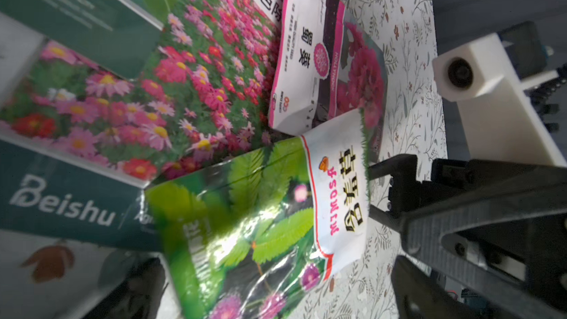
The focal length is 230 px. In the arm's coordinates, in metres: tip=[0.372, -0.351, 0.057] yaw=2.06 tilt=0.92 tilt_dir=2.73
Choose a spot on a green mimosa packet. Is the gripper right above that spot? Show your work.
Green mimosa packet: at (258, 236)
Spot straight below the gripper: (241, 253)
Gap right in the picture ≈ 0.009 m
Gap up in the picture ≈ 0.006 m
Picture right, in the arm's axes = (cos(yaw), sin(yaw)) = (cos(2.06), sin(2.06)) = (-0.470, 0.883)
Picture up, in the arm's axes = (-sin(yaw), cos(yaw)) = (-0.883, -0.470)
Move = gap right × picture right + gap up × picture up = 0.009 × (-0.470, 0.883) + 0.006 × (-0.883, -0.470) = (-0.010, 0.005) m
Target = tip + move = (0.372, -0.351) + (-0.010, 0.005) = (0.362, -0.346) m
Distance to move = √((-0.010)² + 0.005²) = 0.011 m
Lined up (within 0.02 m)? 0.011 < 0.02, so yes
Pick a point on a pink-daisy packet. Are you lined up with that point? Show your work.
Pink-daisy packet: at (165, 84)
Spot straight below the gripper: (241, 253)
Gap right in the picture ≈ -0.033 m
Gap up in the picture ≈ 0.073 m
Picture right, in the arm's axes = (cos(yaw), sin(yaw)) = (cos(2.06), sin(2.06)) = (-0.470, 0.883)
Picture up, in the arm's axes = (-sin(yaw), cos(yaw)) = (-0.883, -0.470)
Move = gap right × picture right + gap up × picture up = -0.033 × (-0.470, 0.883) + 0.073 × (-0.883, -0.470) = (-0.049, -0.063) m
Target = tip + move = (0.372, -0.351) + (-0.049, -0.063) = (0.323, -0.414) m
Distance to move = √((-0.049)² + (-0.063)²) = 0.080 m
Lined up (within 0.02 m)? 0.080 ≥ 0.02, so no
